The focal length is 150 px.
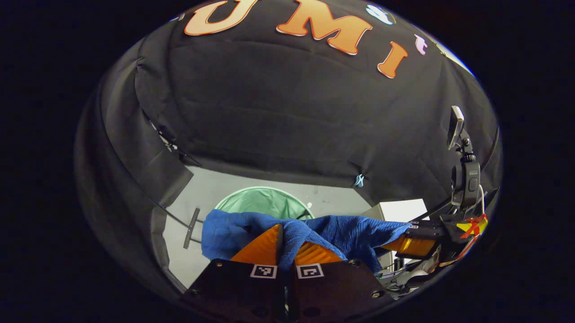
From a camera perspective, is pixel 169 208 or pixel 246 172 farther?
pixel 246 172

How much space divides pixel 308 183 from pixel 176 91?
2.520ft

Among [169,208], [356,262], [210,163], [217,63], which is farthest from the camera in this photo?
[210,163]

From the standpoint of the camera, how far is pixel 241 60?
0.31m

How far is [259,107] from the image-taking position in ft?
1.44

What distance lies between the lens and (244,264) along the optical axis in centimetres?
6.6

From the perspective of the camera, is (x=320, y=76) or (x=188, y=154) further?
(x=188, y=154)

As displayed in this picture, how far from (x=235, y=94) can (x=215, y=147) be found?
0.864 ft

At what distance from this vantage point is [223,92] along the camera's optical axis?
37.9 cm

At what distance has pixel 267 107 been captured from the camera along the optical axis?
44.3cm

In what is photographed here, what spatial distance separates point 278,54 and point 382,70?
0.37m

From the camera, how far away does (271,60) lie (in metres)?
0.32

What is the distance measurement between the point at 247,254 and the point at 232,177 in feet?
1.95

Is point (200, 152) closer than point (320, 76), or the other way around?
point (320, 76)

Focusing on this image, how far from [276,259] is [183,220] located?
0.55 meters

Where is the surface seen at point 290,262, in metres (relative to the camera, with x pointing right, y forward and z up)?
(0.003, 0.078, -0.080)

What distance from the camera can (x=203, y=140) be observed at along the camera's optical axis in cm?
50.5

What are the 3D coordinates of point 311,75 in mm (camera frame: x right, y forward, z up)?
(75, 364, 307)

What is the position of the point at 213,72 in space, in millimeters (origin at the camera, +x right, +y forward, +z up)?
(-231, 317, 320)

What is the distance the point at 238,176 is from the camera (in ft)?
2.13

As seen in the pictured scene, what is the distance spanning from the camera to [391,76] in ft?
1.09

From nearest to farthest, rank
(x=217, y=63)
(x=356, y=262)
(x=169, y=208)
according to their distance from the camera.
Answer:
(x=356, y=262) → (x=217, y=63) → (x=169, y=208)

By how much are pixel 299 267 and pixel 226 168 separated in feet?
2.08
